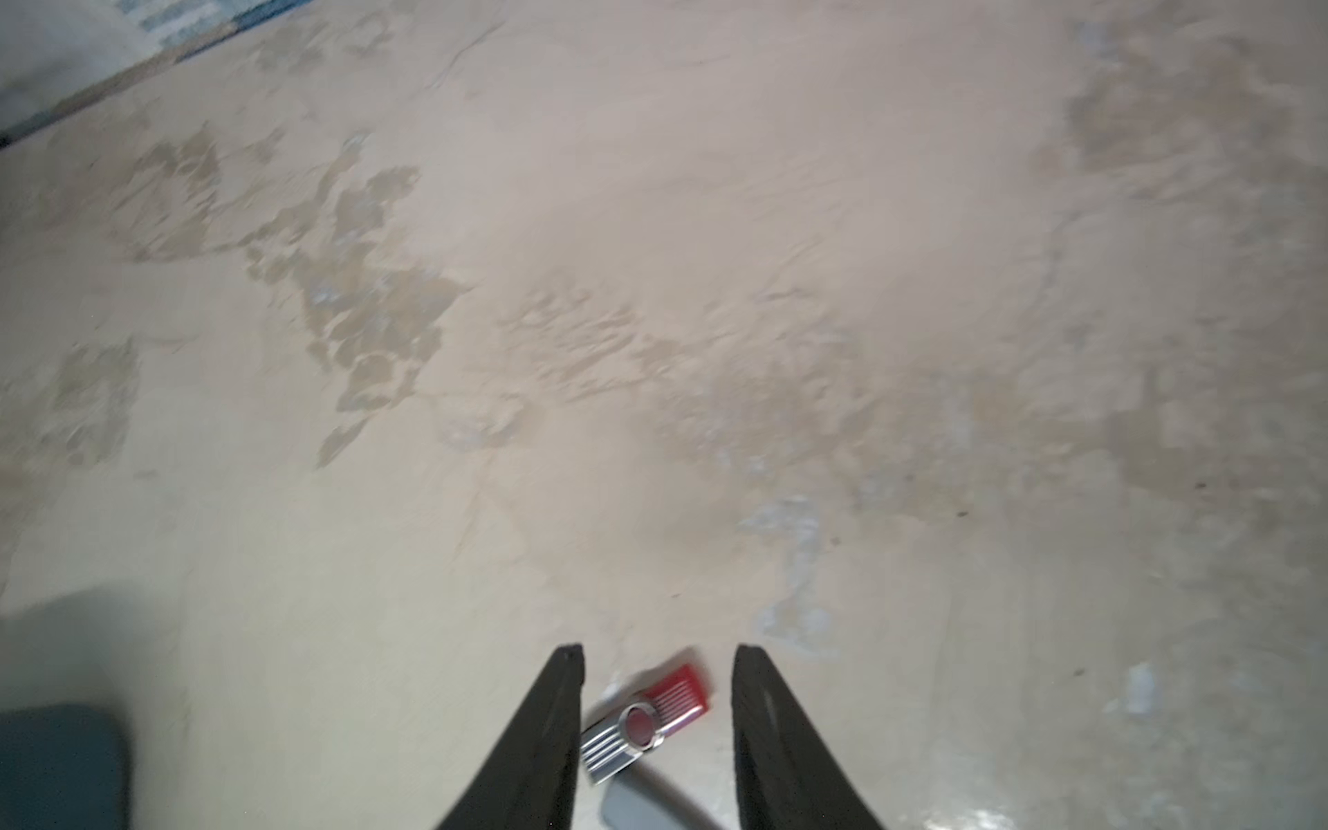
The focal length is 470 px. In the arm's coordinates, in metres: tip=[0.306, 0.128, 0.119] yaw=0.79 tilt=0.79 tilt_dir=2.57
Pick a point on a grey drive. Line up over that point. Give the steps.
Grey drive: pixel (648, 804)
Spot straight below the gripper: (713, 623)
Error right in the picture ≈ -0.027 m
Error up in the picture ≈ -0.062 m
Picture right, in the arm's axes = (cos(yaw), sin(yaw)) = (cos(0.79), sin(0.79)) = (0.704, 0.710)
Picture up, in the arm's axes = (-sin(yaw), cos(yaw)) = (-0.710, 0.704)
Move = error right · picture right + error up · picture up = -0.027 · (0.704, 0.710) + (-0.062) · (-0.710, 0.704) = (0.025, -0.063) m
Target = tip + move = (0.306, 0.128) + (0.025, -0.063) = (0.331, 0.065) m
Length of the move = √(0.025² + (-0.063)²) = 0.068 m
Already lined up (within 0.02 m)? 0.068 ≥ 0.02, so no
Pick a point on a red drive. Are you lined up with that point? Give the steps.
Red drive: pixel (651, 714)
Spot straight below the gripper: (713, 623)
Error right in the picture ≈ -0.025 m
Error up in the picture ≈ -0.032 m
Picture right, in the arm's axes = (cos(yaw), sin(yaw)) = (cos(0.79), sin(0.79)) = (0.704, 0.710)
Picture up, in the arm's axes = (-sin(yaw), cos(yaw)) = (-0.710, 0.704)
Move = error right · picture right + error up · picture up = -0.025 · (0.704, 0.710) + (-0.032) · (-0.710, 0.704) = (0.005, -0.040) m
Target = tip + move = (0.306, 0.128) + (0.005, -0.040) = (0.311, 0.088) m
Length of the move = √(0.005² + (-0.040)²) = 0.040 m
Lined up (within 0.02 m)? 0.040 ≥ 0.02, so no
